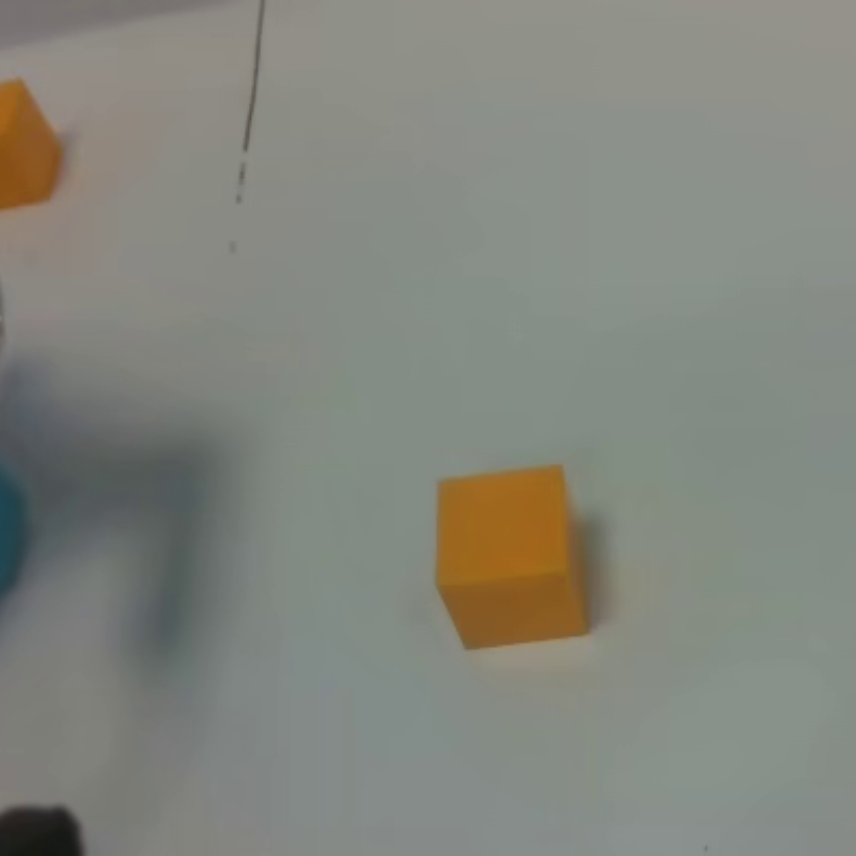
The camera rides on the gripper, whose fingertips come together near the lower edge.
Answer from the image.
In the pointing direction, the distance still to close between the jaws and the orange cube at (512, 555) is 8.0 in.
